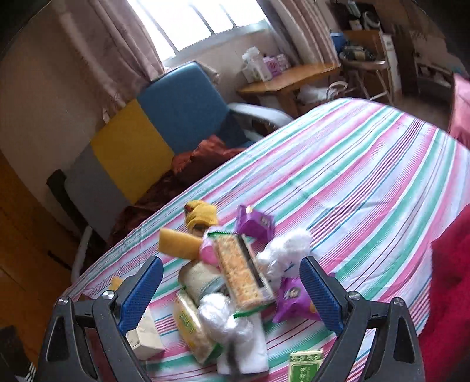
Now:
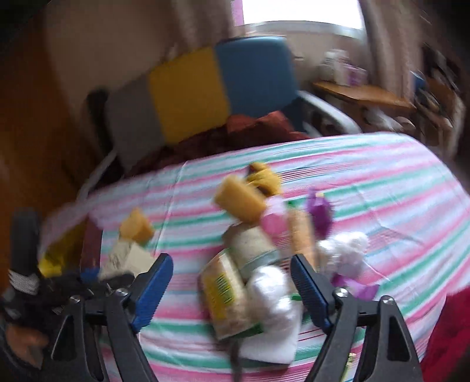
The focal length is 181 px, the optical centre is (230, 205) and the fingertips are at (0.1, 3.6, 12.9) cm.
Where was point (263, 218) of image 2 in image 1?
[201, 252]
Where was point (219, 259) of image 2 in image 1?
[179, 298]
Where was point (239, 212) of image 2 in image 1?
[181, 255]
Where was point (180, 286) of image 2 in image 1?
[164, 328]
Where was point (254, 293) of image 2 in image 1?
[202, 320]
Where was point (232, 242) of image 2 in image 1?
[184, 281]
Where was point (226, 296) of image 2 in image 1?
[189, 328]
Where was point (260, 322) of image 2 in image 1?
[218, 342]
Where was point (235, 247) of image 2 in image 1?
[187, 285]
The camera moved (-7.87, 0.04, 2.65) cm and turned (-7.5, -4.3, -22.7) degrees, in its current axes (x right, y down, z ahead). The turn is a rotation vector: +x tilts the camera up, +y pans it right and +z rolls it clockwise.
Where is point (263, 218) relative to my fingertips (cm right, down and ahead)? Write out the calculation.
Match in image 1: (201, 252)
Lens distortion: small
Without the rotation = (201, 252) rotated by (7.5, 4.3, 22.7) degrees = (204, 216)
Shift in x = 204 - 263 = -59 px
Pixels from centre = 204 - 230 = -26 px
Depth = (focal length * move right - pixels from centre * move ahead) / shift = (181 * (-7.87) - (-26) * 2.65) / (-59) = (-1424.47 - (-68.9)) / (-59) = -1355.57 / (-59) = 23.0 cm
Right of the camera = (x - centre x) * depth / focal length = (263 - 230) * 23.0 / 181 = 4.2 cm
Down from the camera = (y - centre y) * depth / focal length = (218 - 205) * 23.0 / 181 = 1.7 cm
From the fingertips = (right, down, depth) - fingertips = (4.2, 1.7, 23.0) - (0.1, 3.6, 12.9) = (4.1, -1.9, 10.1) cm
Is that point where the fingertips would close? no
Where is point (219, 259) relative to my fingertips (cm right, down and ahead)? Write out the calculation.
Match in image 1: (179, 298)
Lens distortion: too large to triangulate
Estimated depth ≈ 20.5 cm
Right of the camera ≈ -1.3 cm
Down from the camera ≈ 6.3 cm
From the fingertips = (right, down, depth) - fingertips = (-1.3, 6.3, 20.5) - (0.1, 3.6, 12.9) = (-1.4, 2.7, 7.6) cm
Is that point where the fingertips would close? no
